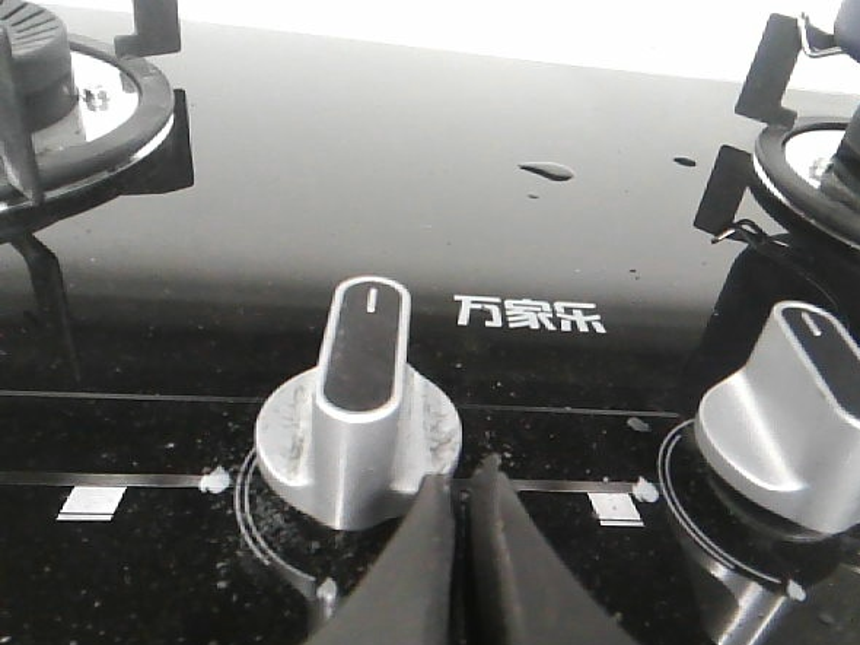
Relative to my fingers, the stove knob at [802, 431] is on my right.
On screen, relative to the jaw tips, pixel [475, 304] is higher.
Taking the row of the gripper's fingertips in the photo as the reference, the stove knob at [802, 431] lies above it.
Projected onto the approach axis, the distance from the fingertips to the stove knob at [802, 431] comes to 3.7 centimetres.
